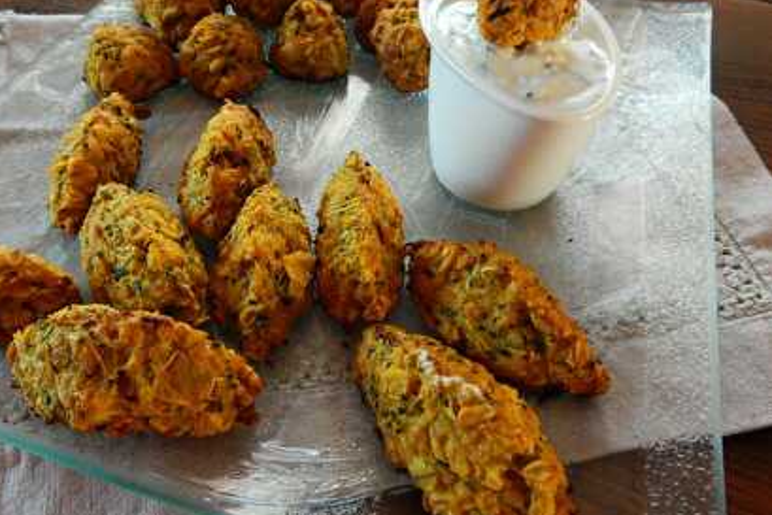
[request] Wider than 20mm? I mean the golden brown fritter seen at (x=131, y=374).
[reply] yes
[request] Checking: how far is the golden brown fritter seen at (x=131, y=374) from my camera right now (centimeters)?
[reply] 36.4cm or so.
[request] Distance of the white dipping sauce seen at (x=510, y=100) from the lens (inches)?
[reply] The camera is 16.4in from the white dipping sauce seen at (x=510, y=100).
